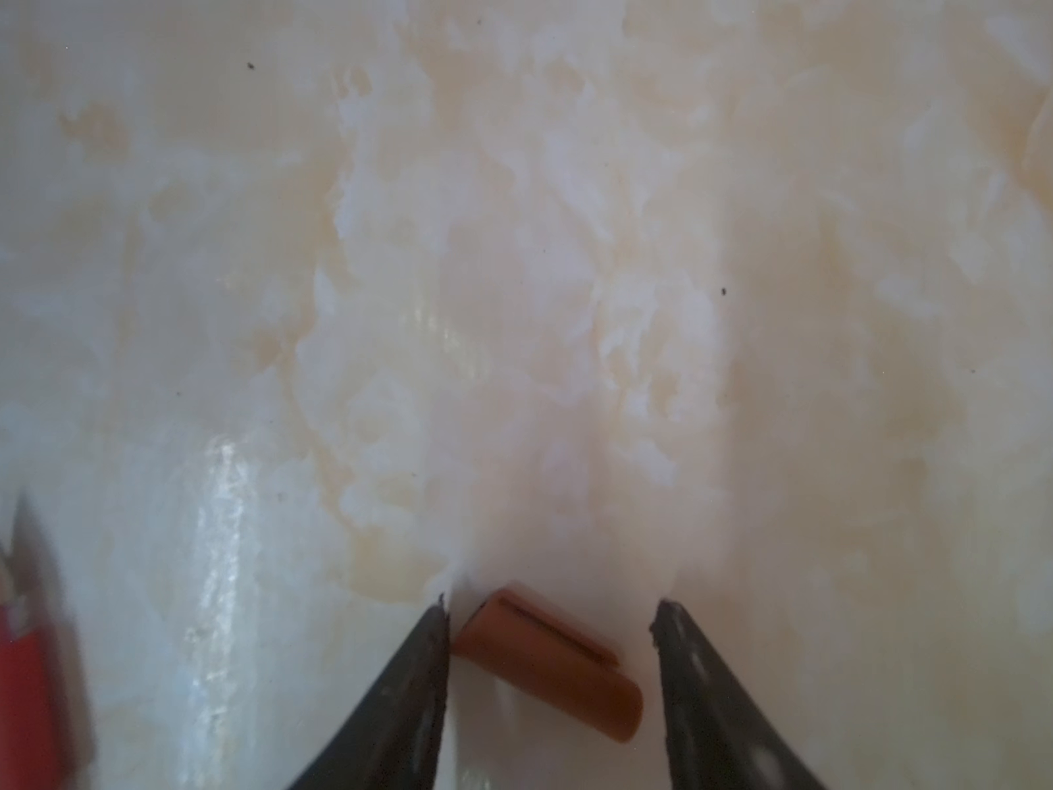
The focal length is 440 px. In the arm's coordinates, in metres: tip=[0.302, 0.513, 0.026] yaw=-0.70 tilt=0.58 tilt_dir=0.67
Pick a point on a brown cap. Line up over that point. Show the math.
Brown cap: at (546, 673)
Going straight down, the gripper lands at: (544, 620)
Gap right in the image ~ -0.001 m
Gap up in the image ~ -0.008 m
Image right, in the arm's axes = (cos(yaw), sin(yaw)) = (cos(-0.70), sin(-0.70)) = (0.765, -0.644)
Image up, in the arm's axes = (-sin(yaw), cos(yaw)) = (0.644, 0.765)
Move = gap right * image right + gap up * image up = -0.001 * (0.765, -0.644) + (-0.008) * (0.644, 0.765) = (-0.006, -0.005) m
New position = tip + move = (0.302, 0.513) + (-0.006, -0.005) = (0.296, 0.508) m
Distance to move = sqrt((-0.006)**2 + (-0.005)**2) = 0.008 m
Lined up to begin with (within 0.02 m)? 0.008 < 0.02, so yes
